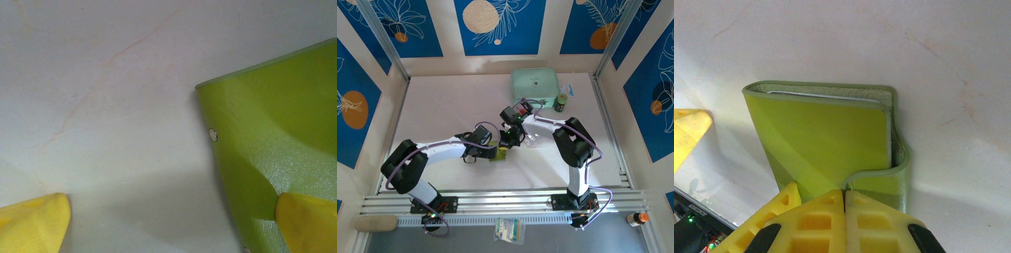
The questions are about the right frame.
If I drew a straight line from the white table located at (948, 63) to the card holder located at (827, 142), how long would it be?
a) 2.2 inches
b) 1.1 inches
a
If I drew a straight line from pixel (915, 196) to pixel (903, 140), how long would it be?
1.3 inches
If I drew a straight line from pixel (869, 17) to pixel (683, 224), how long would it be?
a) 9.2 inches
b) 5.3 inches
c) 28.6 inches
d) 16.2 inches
d
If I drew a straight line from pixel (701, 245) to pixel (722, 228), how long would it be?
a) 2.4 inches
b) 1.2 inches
a
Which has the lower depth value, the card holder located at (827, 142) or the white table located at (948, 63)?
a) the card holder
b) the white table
b
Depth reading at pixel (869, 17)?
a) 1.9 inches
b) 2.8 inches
b
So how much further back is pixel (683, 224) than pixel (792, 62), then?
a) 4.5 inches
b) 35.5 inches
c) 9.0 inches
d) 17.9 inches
c
